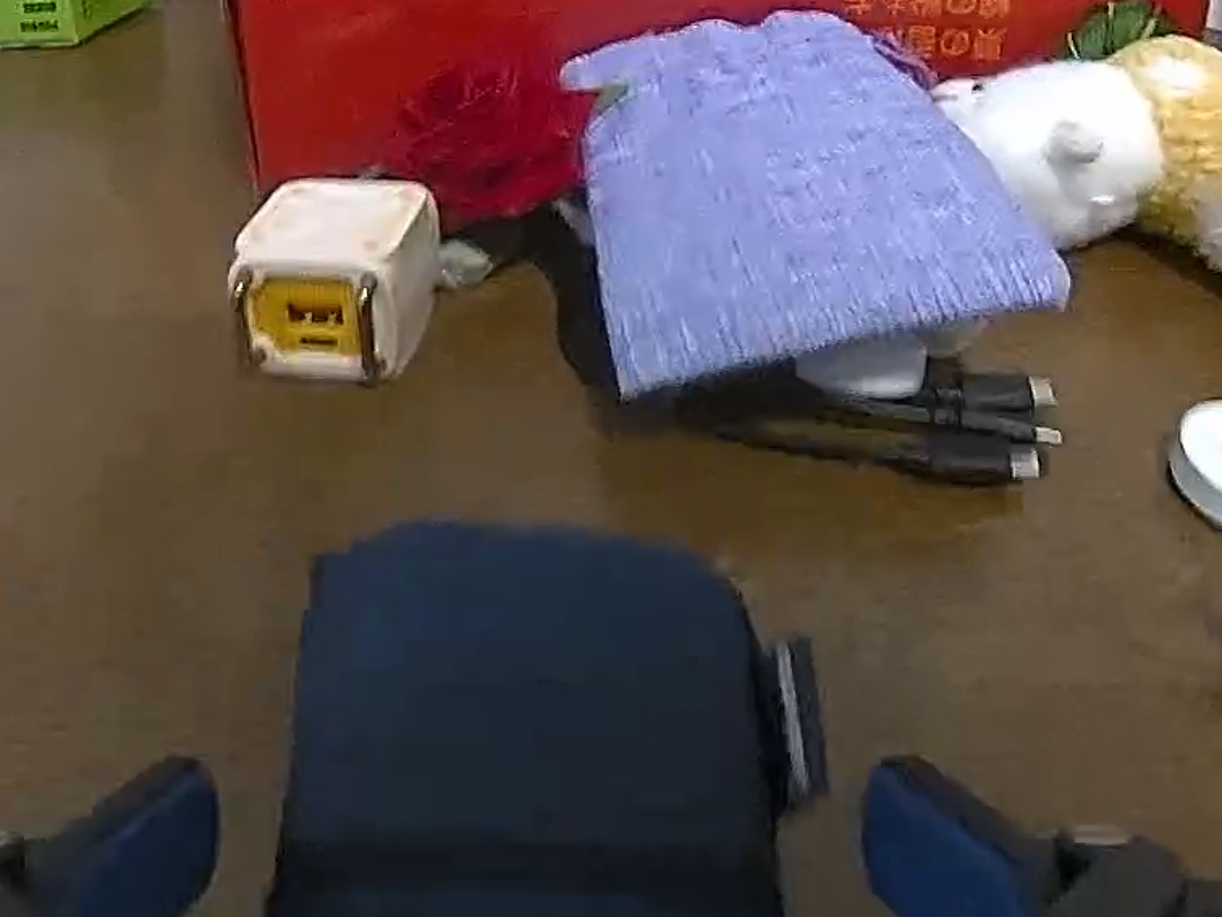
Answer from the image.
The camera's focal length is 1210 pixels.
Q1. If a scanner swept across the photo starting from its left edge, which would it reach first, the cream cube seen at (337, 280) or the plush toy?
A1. The cream cube

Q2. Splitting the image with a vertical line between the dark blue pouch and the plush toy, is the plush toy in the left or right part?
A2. Right

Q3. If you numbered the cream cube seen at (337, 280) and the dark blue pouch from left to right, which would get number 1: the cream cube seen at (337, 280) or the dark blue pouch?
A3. The cream cube

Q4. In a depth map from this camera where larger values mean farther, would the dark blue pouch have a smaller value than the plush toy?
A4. Yes

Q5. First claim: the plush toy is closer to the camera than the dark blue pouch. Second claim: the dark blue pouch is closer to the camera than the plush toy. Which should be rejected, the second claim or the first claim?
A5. The first claim

